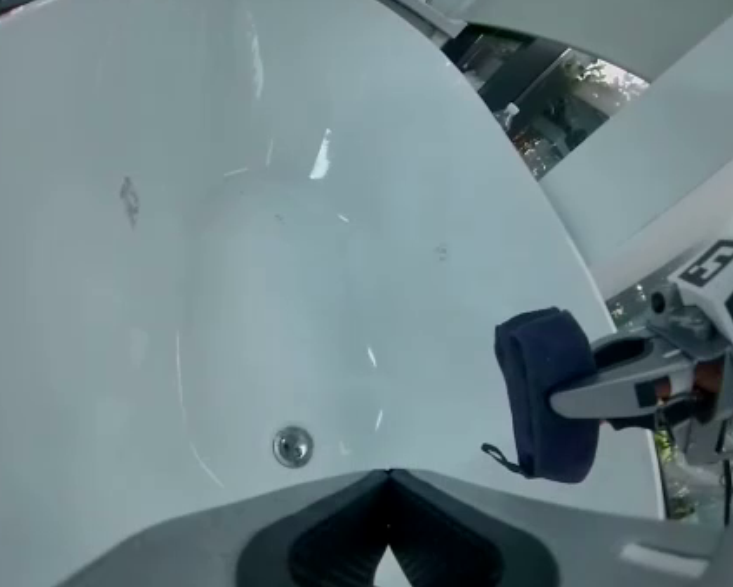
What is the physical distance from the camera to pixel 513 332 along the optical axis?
0.562ft

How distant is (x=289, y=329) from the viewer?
0.511 m

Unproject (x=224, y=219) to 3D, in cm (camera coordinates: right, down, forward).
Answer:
(-33.5, -18.4, 60.2)

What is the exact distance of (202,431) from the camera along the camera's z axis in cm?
34.5

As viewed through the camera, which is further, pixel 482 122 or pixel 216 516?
pixel 482 122

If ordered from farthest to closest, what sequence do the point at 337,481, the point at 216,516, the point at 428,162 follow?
the point at 428,162
the point at 337,481
the point at 216,516

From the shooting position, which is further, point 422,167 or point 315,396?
point 422,167

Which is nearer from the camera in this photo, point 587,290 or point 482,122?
point 587,290

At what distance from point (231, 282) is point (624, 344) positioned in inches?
24.23

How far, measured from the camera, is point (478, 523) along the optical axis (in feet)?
0.166

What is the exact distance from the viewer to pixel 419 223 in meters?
0.583

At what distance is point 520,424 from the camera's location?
176mm

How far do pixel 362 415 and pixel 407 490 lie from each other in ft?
1.328

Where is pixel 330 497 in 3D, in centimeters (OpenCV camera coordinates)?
(-1.3, 6.7, 7.1)

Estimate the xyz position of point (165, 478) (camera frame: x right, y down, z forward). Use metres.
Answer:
(-0.309, 0.255, 0.280)

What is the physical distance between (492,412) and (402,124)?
722 millimetres

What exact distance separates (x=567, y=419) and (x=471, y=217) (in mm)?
411

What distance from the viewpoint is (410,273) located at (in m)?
0.557

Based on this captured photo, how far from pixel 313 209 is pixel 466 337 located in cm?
54.9

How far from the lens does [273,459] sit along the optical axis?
0.360m

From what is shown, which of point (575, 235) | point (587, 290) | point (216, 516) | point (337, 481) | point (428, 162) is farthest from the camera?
point (428, 162)

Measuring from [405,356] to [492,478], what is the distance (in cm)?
26.4

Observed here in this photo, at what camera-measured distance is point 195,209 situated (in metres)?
0.563
